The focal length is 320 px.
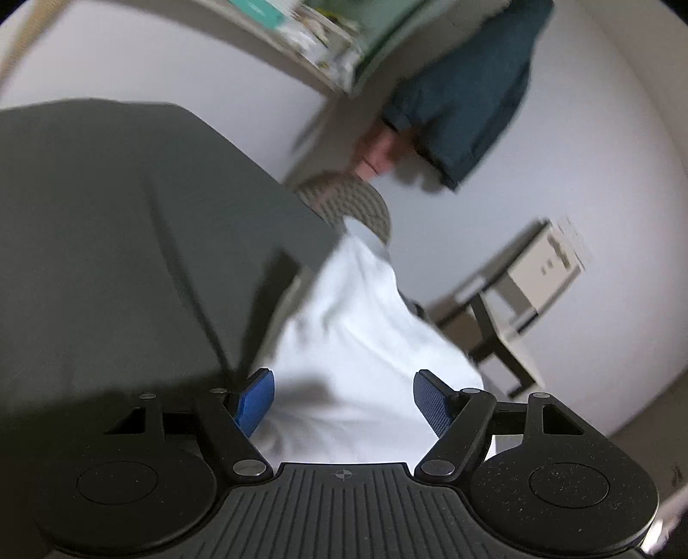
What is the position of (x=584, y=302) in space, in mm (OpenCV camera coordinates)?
(1319, 6, 1420)

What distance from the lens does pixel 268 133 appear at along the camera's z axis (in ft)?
2.848

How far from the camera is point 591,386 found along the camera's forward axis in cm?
164.4

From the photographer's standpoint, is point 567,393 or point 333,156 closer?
point 333,156

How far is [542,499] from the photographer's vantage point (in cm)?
4.5

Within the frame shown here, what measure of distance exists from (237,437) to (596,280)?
6.237ft

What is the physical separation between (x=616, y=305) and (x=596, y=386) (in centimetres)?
62.1

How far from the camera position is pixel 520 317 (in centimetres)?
148.0

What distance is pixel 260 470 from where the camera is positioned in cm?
6.2

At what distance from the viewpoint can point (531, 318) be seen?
1432 mm

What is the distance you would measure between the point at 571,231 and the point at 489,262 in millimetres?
468

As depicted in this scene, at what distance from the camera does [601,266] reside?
1322 millimetres

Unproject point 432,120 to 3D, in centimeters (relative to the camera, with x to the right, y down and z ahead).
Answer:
(26.7, -54.7, 84.4)

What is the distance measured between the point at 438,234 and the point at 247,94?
3.469 feet

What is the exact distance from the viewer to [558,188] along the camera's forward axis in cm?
120.6

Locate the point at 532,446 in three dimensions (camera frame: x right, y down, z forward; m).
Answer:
(0.044, 0.034, 0.061)

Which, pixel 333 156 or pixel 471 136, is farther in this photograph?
pixel 333 156

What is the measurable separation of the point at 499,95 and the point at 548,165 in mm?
498

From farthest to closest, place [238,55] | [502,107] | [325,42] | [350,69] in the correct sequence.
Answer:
[502,107] > [350,69] > [325,42] > [238,55]

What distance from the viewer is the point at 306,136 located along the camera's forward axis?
3.783ft

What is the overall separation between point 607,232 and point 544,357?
0.800 meters

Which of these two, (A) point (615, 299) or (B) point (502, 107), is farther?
(A) point (615, 299)

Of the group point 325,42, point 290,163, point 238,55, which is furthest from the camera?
point 290,163
